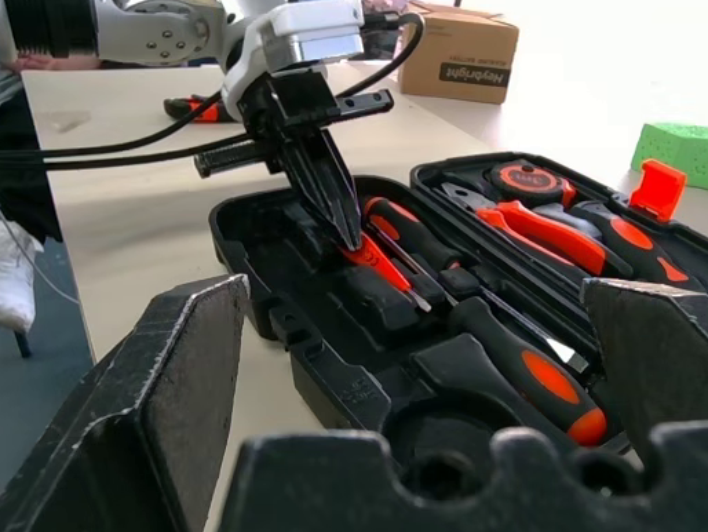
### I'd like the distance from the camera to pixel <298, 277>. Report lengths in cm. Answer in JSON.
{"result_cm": 30.5}

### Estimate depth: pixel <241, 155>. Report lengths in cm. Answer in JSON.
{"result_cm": 31.2}

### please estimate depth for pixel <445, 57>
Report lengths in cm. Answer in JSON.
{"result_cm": 64.8}

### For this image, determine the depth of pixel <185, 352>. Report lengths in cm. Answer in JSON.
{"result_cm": 7.0}

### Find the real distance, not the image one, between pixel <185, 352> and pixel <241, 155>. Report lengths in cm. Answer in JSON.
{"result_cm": 25.6}

